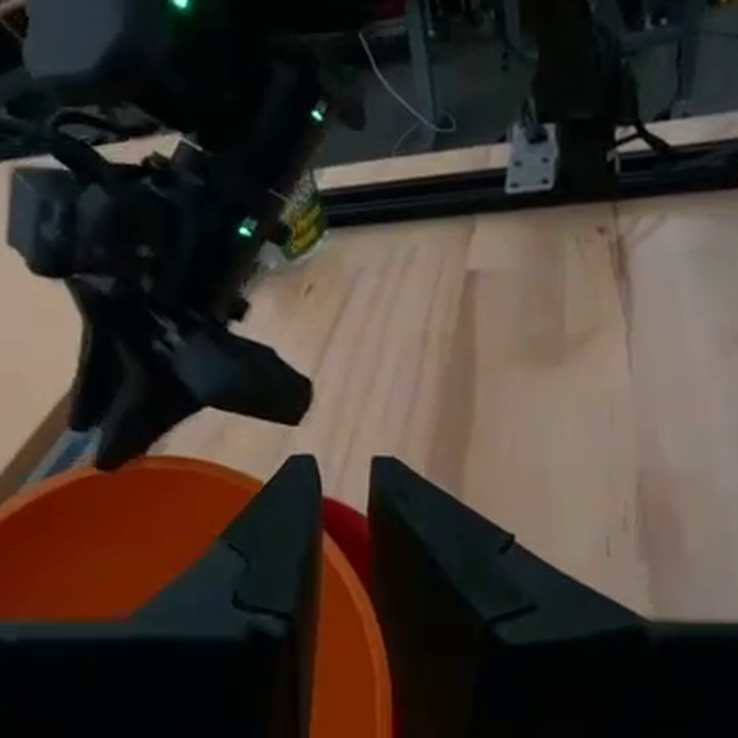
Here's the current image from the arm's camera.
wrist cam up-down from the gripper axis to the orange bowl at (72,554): down: 15.0 cm
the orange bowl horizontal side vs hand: left
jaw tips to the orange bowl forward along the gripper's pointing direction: 19.6 cm
